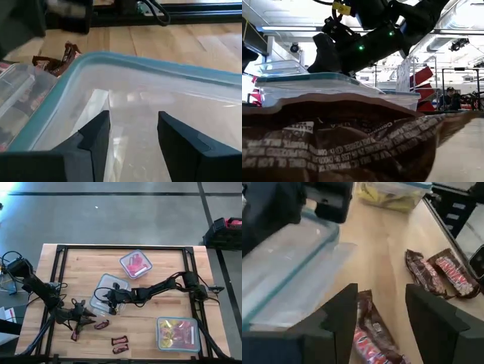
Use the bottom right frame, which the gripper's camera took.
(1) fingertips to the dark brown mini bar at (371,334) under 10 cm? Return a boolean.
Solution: True
